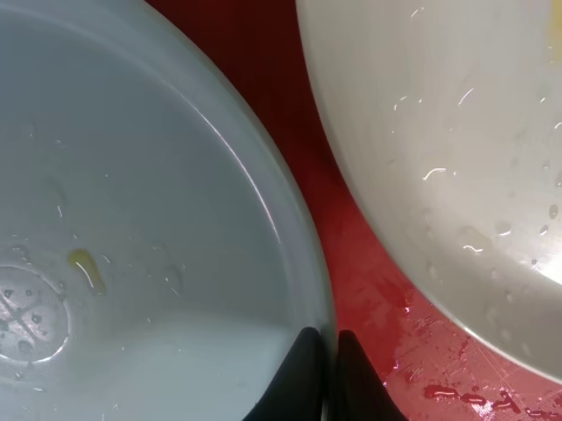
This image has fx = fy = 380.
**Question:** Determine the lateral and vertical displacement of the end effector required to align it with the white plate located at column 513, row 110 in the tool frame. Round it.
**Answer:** right 4 centimeters; up 6 centimeters

